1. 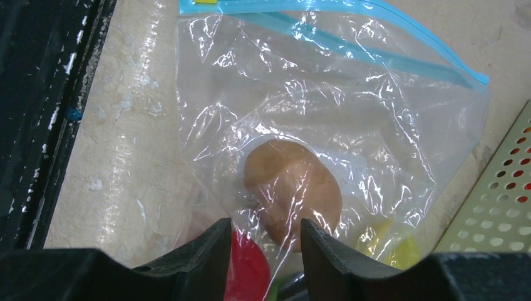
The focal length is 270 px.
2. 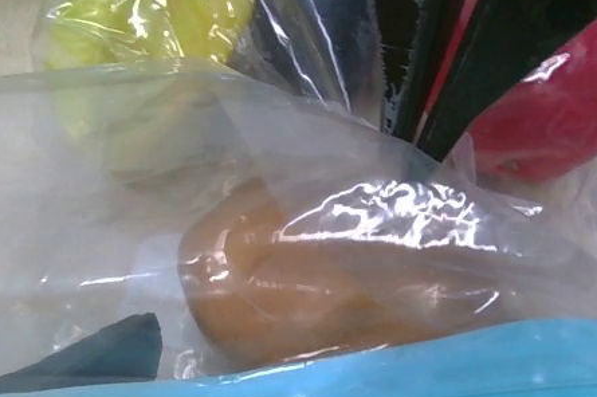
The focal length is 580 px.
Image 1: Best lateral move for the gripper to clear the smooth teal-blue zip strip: left.
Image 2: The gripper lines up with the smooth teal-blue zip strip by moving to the right.
